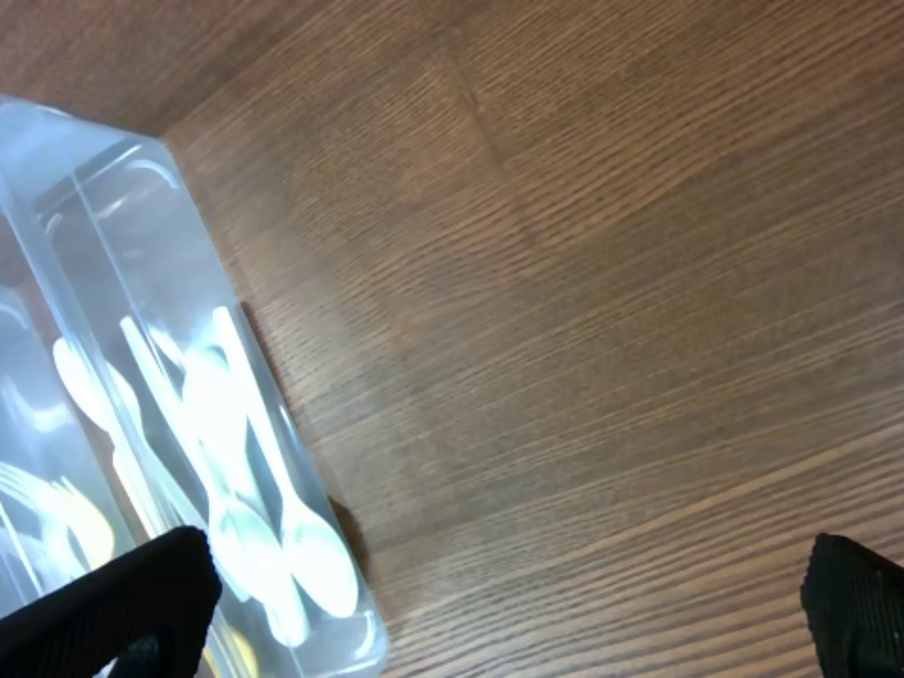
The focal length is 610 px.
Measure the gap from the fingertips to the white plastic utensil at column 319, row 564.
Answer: about 25.0 cm
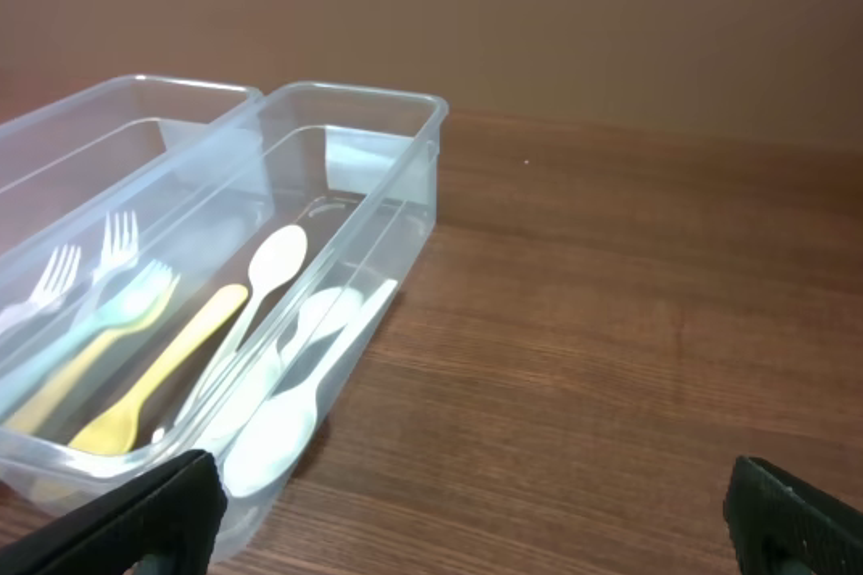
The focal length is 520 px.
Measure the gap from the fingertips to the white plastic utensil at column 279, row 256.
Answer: about 31.5 cm
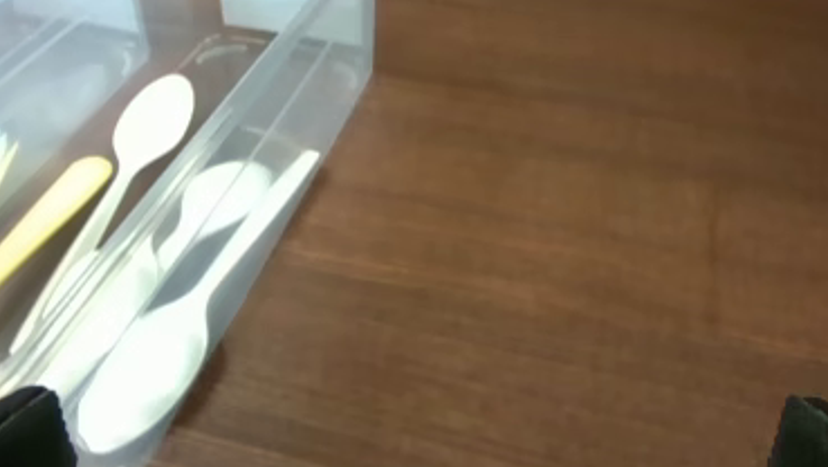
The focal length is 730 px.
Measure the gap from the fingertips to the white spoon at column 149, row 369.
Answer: about 19.9 cm
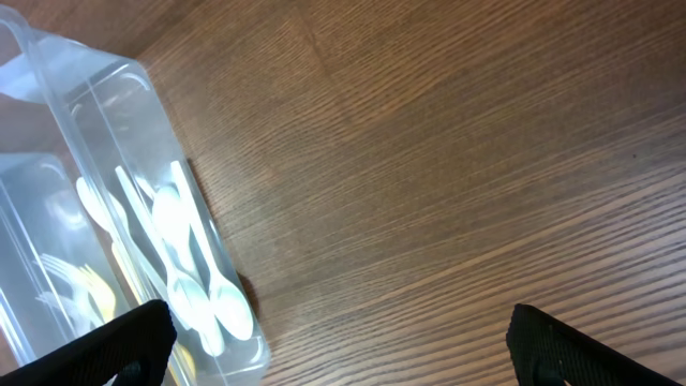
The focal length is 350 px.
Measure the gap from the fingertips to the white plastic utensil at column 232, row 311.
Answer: about 24.5 cm
